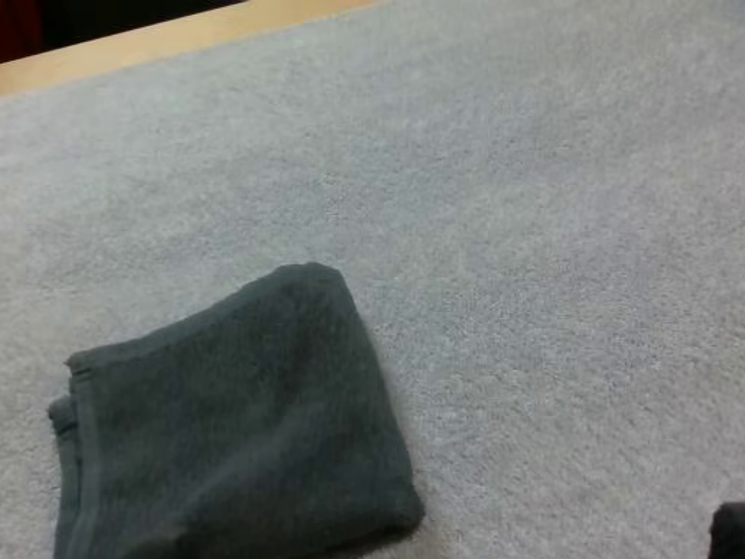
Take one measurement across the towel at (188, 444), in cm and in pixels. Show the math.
Physical size ≈ 13.4 cm
Opposite edges: (62, 482), (385, 387)
Apparent size = √((385 − 62)² + (482 − 387)²) = 337 px
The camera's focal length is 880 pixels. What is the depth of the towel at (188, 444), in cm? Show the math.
Distance from the camera = focal length × physical size ÷ apparent size = 880 × 13.4 ÷ 337 = 35.0 cm
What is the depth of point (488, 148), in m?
0.488
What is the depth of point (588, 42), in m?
0.543
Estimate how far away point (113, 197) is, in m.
0.493
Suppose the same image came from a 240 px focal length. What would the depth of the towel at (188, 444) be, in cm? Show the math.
Distance from the camera = focal length × physical size ÷ apparent size = 240 × 13.4 ÷ 337 = 9.5 cm
